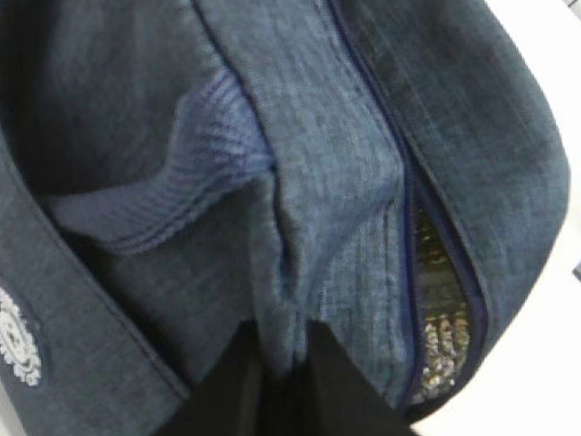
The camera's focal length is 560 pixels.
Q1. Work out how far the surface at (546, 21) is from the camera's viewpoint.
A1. 68.9 cm

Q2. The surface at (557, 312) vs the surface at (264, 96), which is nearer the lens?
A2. the surface at (264, 96)

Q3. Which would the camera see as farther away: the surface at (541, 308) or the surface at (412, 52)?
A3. the surface at (541, 308)

